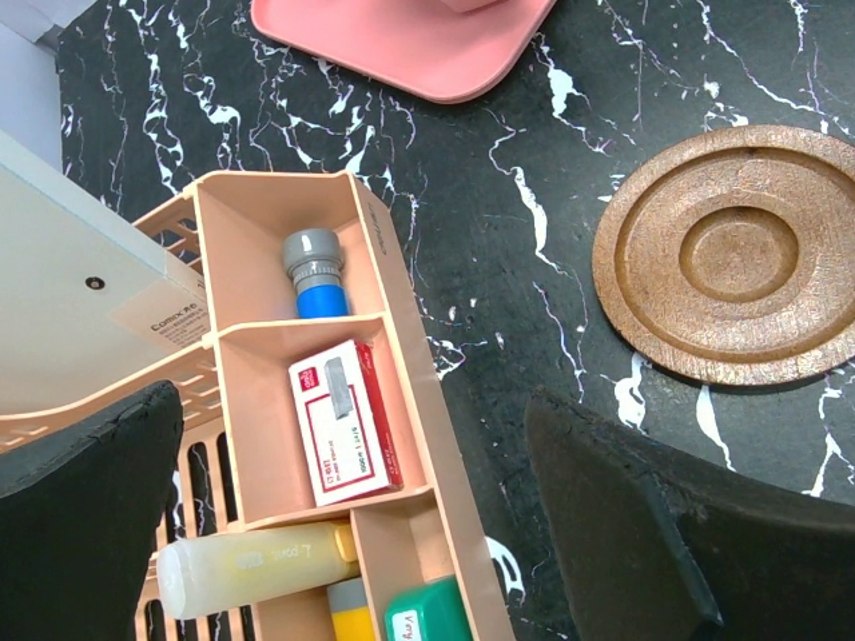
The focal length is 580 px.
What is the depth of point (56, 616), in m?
0.088
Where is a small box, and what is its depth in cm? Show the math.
Location: (341, 414)
Opposite edges: (300, 432), (385, 412)
Span in pixels = √((385 - 300)² + (432 - 412)²) = 87 px
True span ≈ 4.1 cm
Distance = focal length · true span / span in pixels = 580 · 4.1 / 87 = 27.3 cm
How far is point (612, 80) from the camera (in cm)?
28.1
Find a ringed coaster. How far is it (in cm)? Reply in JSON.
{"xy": [759, 247], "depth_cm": 22.8}
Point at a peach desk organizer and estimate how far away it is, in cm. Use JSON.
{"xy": [231, 217], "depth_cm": 29.5}
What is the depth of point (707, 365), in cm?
22.4
